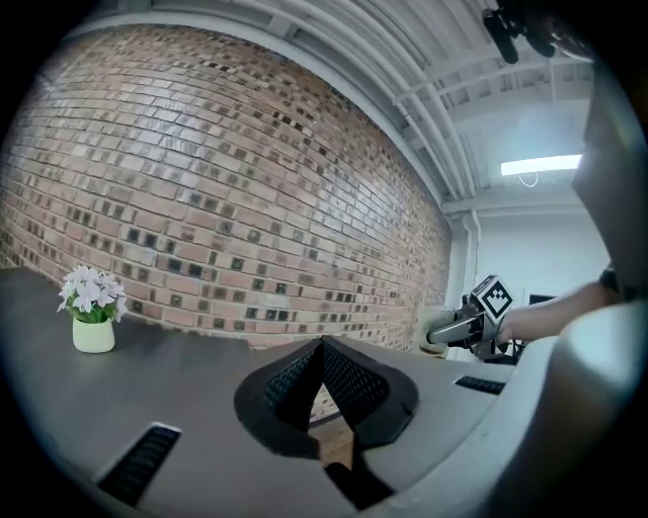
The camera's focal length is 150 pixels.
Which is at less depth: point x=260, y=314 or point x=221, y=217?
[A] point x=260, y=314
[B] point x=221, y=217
[B]
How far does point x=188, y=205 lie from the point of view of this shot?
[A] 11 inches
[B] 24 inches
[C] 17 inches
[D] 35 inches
[C]
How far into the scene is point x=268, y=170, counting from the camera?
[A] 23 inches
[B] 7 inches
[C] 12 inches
[A]
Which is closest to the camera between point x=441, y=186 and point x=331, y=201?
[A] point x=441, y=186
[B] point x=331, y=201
[B]
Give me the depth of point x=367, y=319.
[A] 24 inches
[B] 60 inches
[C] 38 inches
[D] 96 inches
[C]
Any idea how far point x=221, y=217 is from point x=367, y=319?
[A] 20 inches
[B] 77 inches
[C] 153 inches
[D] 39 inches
[D]
